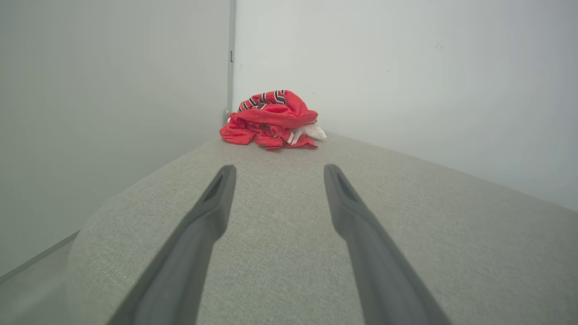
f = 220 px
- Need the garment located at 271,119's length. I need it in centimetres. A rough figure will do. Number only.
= 18
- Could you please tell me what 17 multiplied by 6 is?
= 17 multiplied by 6 is 102.
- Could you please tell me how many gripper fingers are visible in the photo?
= There are two gripper fingers visible.
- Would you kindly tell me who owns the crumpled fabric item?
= I can't tell from the photo.
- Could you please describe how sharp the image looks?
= The image looks somewhat hazy and soft, with low contrast.
